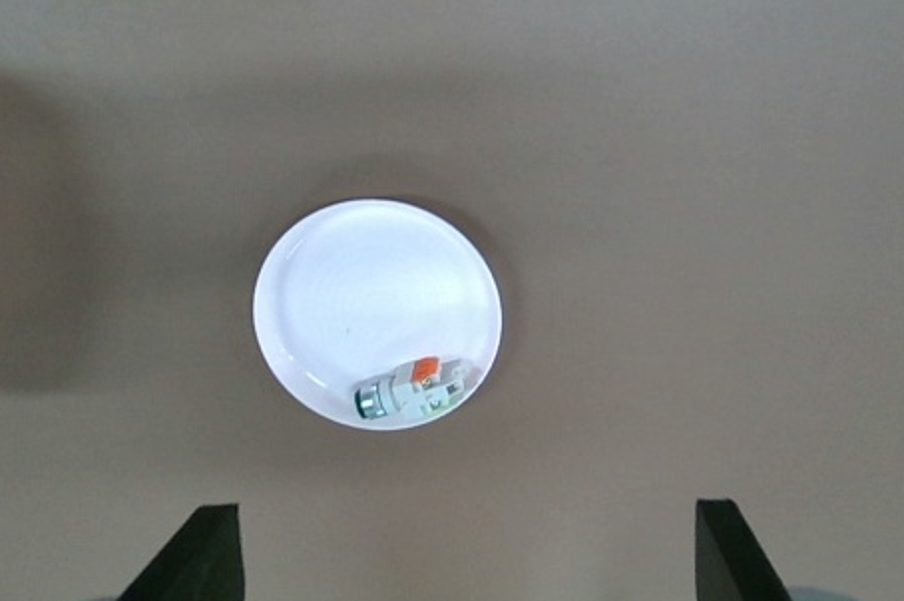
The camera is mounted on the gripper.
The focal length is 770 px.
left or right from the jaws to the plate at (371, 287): left
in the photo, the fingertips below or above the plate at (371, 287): below
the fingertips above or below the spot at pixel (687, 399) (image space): below
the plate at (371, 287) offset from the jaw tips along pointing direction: 41.7 cm
